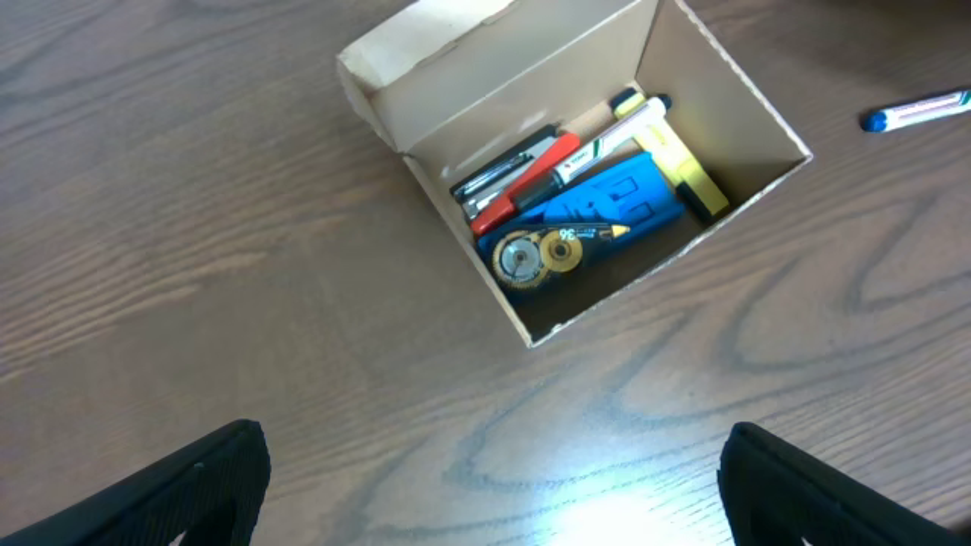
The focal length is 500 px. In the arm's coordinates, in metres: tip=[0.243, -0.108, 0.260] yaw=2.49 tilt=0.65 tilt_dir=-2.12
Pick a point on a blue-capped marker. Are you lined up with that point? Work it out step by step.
Blue-capped marker: at (901, 116)
Where the gripper would land if lowered straight down: (516, 388)
Gap right in the image ≈ 0.278 m
Gap up in the image ≈ 0.194 m
Image right, in the arm's axes = (cos(yaw), sin(yaw)) = (cos(2.49), sin(2.49)) = (-0.795, 0.606)
Image up, in the arm's axes = (-sin(yaw), cos(yaw)) = (-0.606, -0.795)
Move = gap right * image right + gap up * image up = 0.278 * (-0.795, 0.606) + 0.194 * (-0.606, -0.795) = (-0.339, 0.014) m
New position = tip + move = (0.243, -0.108) + (-0.339, 0.014) = (-0.096, -0.094) m
Distance to move = sqrt((-0.339)^2 + 0.014^2) = 0.339 m
Lined up (within 0.02 m)? 0.339 >= 0.02, so no
